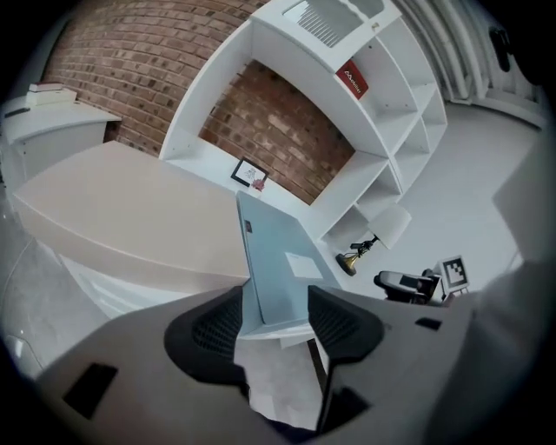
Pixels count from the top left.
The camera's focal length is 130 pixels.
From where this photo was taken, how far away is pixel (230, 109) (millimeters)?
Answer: Roughly 488 mm.
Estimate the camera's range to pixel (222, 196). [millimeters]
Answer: Roughly 263 mm.
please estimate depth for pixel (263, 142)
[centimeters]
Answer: Roughly 60.7 cm.
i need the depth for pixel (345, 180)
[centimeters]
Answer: Roughly 61.5 cm.
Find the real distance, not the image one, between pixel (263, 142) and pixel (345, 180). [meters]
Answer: Roughly 0.462 m.
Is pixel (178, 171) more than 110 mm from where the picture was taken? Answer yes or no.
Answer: Yes.
